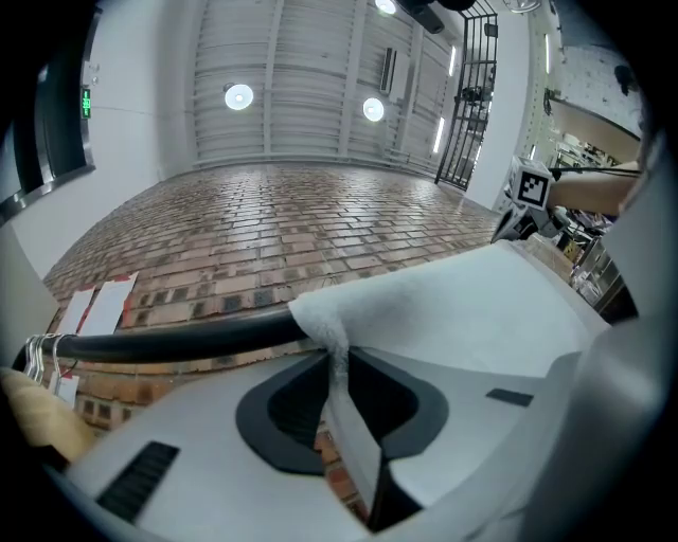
From the camera's viewpoint, the closer of pixel x=411, y=156 and pixel x=307, y=141 is pixel x=307, y=141.
From the camera's viewpoint, the closer of pixel x=420, y=149 and pixel x=306, y=313 is pixel x=306, y=313.
From the camera's viewpoint, the closer of pixel x=271, y=296 and pixel x=457, y=149 is pixel x=271, y=296.
The distance of pixel x=420, y=149 from pixel x=411, y=156 is about 0.48 metres.
The distance separating pixel x=307, y=141 and pixel x=216, y=177 is roughly 2.78 metres.
Relative to the camera, pixel x=216, y=177 sits at a depth of 1.44 metres.
Between pixel x=271, y=296 and pixel x=306, y=313, the distance is 0.28 metres.
